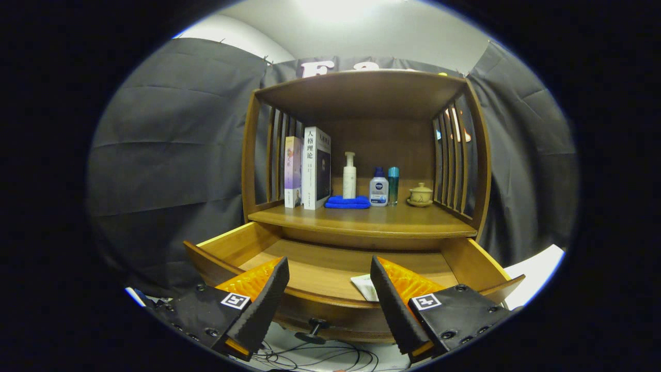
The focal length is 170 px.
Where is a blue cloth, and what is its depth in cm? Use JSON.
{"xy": [359, 203], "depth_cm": 49.8}
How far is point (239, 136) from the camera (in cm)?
89.0
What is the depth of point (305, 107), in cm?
49.3
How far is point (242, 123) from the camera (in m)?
0.903
